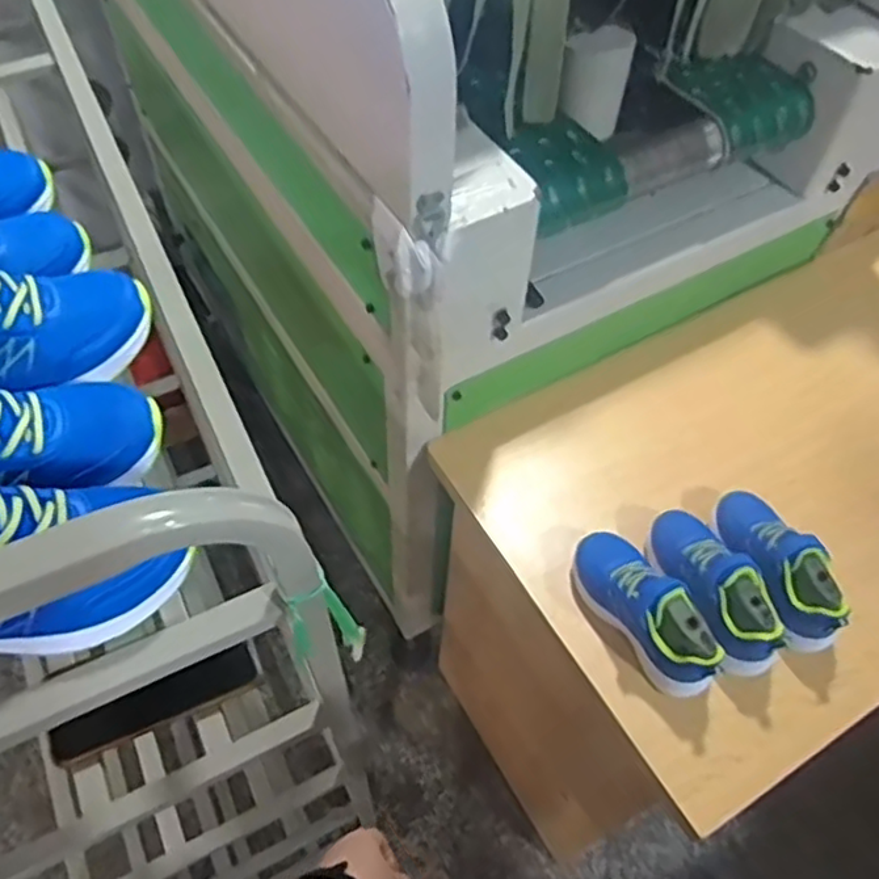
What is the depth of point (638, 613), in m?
0.69
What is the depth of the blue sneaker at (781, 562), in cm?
75.7
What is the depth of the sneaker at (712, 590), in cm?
73.9
